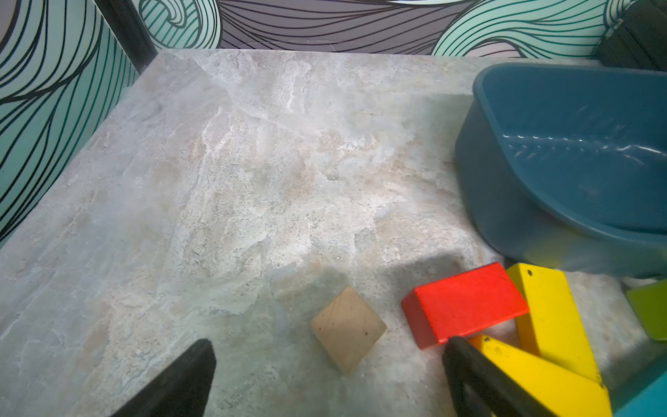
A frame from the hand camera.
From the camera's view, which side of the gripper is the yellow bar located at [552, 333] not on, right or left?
left
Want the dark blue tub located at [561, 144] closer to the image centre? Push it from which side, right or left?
right
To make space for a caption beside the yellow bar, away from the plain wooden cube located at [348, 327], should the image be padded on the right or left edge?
right
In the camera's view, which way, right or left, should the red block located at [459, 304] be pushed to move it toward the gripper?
left
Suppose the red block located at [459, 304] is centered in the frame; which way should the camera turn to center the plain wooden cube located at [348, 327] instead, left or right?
left
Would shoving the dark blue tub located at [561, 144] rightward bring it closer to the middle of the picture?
no
